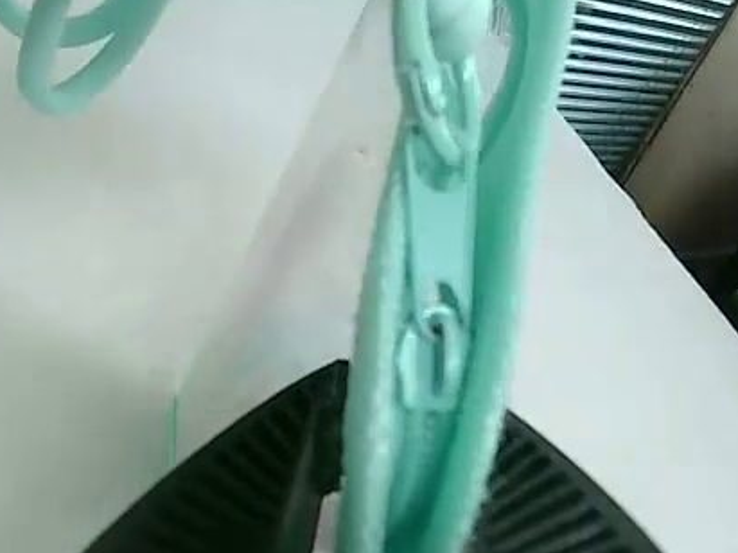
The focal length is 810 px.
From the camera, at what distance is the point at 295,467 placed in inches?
4.33

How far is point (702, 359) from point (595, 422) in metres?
0.11

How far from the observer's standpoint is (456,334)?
10.0cm

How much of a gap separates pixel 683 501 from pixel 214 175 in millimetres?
270

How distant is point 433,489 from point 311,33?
0.44 m

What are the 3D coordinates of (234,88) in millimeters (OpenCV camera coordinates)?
(-72, -100, 436)

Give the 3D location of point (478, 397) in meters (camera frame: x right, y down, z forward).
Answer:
(0.014, 0.015, 0.100)

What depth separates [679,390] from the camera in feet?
1.41

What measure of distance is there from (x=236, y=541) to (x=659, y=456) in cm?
33.8

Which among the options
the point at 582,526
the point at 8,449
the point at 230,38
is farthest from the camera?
the point at 230,38

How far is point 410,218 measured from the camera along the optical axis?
9.8 centimetres

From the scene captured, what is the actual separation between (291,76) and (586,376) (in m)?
0.23

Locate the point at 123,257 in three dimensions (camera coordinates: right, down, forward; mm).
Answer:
(-99, -8, 335)

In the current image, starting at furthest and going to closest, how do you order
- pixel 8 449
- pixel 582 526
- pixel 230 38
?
1. pixel 230 38
2. pixel 8 449
3. pixel 582 526

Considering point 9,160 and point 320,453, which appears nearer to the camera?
point 320,453

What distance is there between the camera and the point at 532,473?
0.11 metres

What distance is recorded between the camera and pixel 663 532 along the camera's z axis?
0.36 m

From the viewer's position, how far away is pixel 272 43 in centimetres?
47.9

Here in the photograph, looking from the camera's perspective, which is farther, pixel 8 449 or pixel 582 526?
pixel 8 449

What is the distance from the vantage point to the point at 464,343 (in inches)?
3.97

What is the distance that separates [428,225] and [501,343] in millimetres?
18

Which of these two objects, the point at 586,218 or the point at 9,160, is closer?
the point at 9,160

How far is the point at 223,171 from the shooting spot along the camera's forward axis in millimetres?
392
